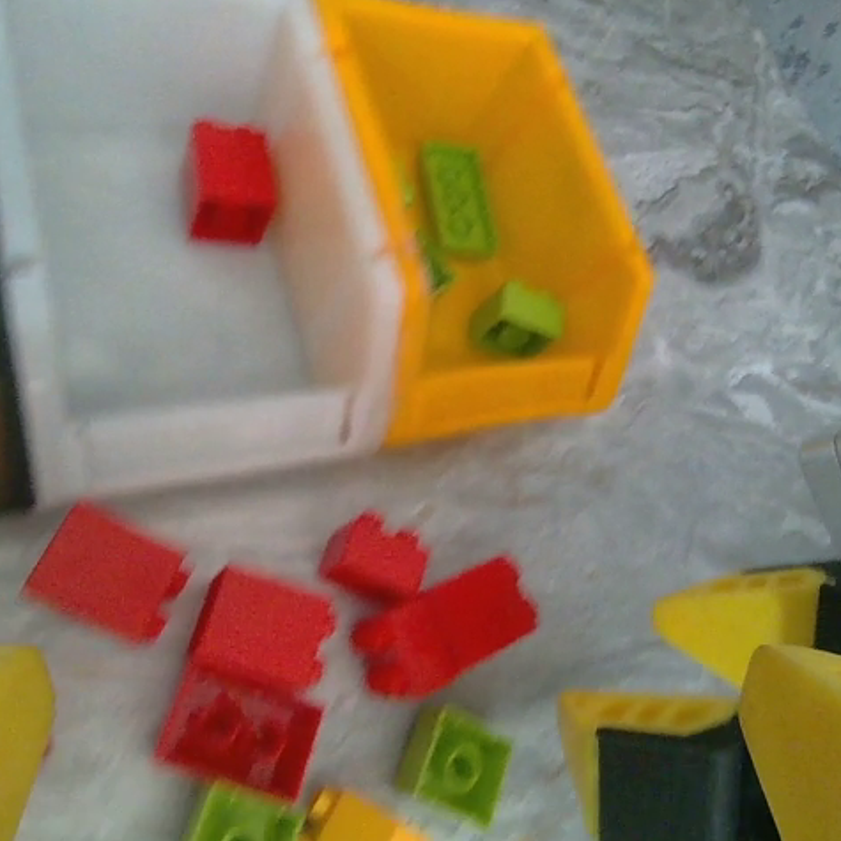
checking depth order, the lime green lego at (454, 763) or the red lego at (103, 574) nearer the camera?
The red lego.
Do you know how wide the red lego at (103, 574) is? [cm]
3.9cm.
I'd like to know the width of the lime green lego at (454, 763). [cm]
3.6cm.
